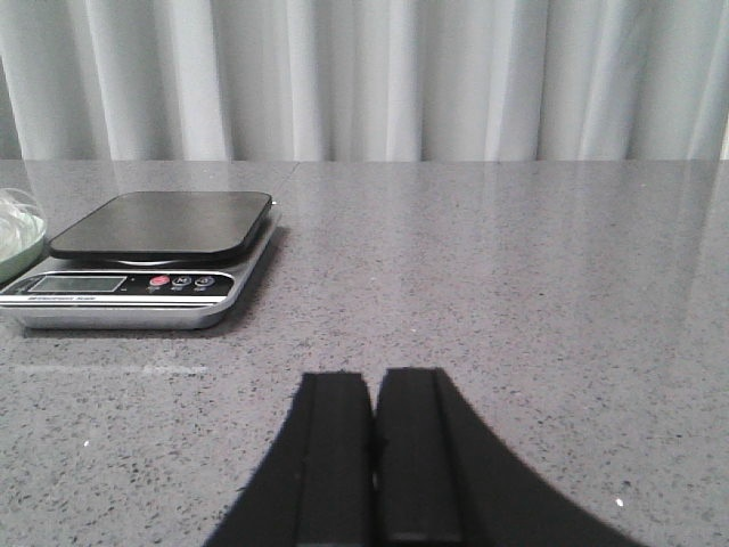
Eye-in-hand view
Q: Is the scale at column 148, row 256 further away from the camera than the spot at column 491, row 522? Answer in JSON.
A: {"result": true}
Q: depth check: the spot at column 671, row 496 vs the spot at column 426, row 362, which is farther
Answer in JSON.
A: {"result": "spot at column 426, row 362"}
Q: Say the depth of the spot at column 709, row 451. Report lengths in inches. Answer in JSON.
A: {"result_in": 9.6}
